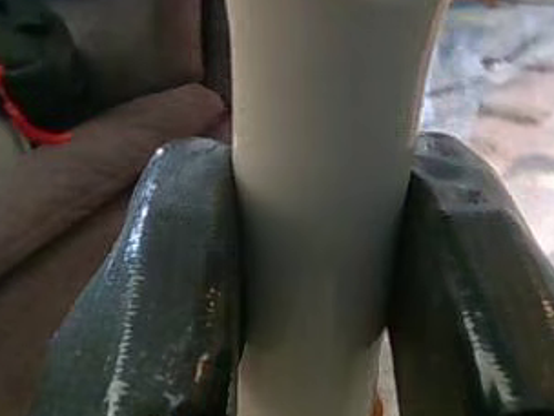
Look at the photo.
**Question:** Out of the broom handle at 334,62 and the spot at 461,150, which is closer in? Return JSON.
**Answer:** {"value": "broom handle at 334,62"}

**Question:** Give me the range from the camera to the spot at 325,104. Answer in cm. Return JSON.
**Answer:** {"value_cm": 7.1}

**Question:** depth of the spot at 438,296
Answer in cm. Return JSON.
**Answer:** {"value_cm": 7.0}

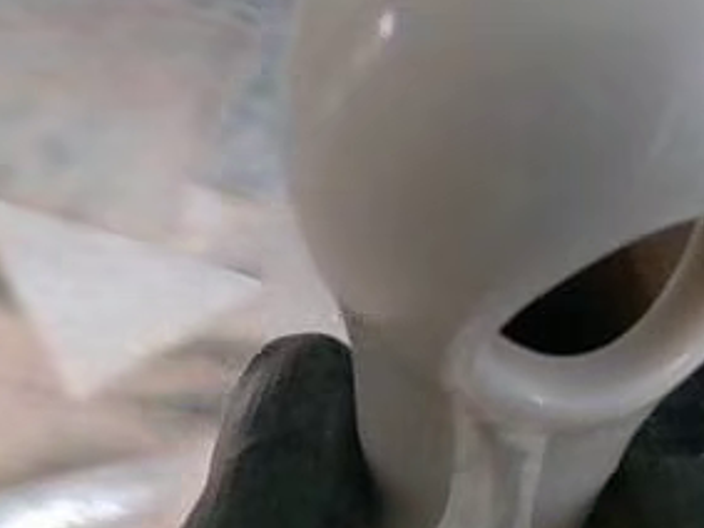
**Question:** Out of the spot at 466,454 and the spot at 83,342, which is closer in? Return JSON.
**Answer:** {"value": "spot at 466,454"}

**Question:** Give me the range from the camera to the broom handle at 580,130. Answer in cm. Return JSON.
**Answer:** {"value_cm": 6.1}

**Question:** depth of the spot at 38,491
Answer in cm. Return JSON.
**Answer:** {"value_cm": 79.7}

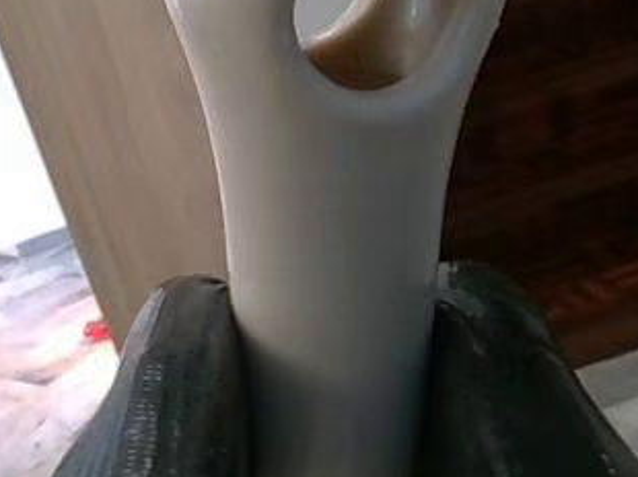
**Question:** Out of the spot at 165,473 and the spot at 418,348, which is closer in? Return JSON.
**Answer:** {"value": "spot at 165,473"}

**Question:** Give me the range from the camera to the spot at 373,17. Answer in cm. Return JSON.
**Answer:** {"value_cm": 7.5}

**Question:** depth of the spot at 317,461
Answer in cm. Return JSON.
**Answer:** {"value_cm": 8.5}

